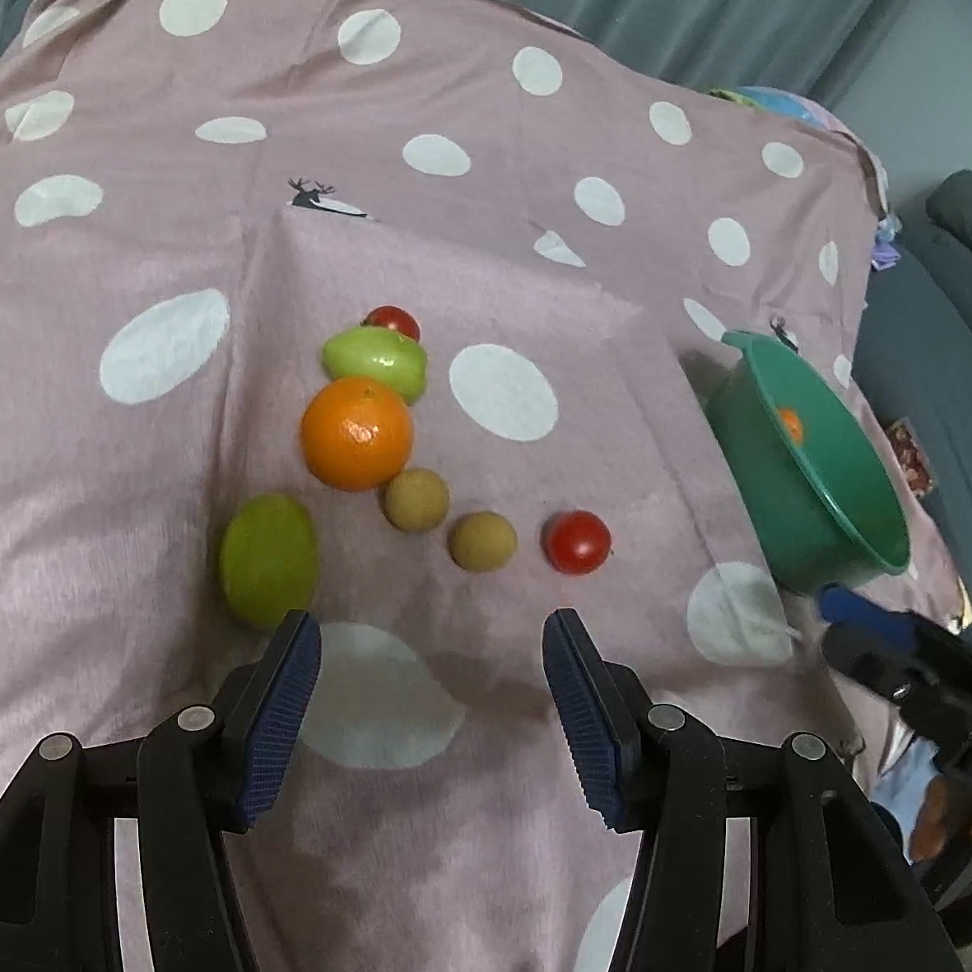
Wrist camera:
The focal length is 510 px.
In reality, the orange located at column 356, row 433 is 45 mm wide.
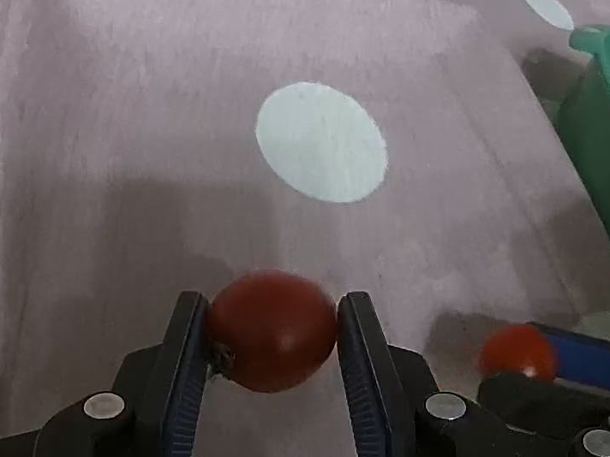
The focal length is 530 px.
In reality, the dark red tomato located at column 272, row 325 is 28 mm wide.
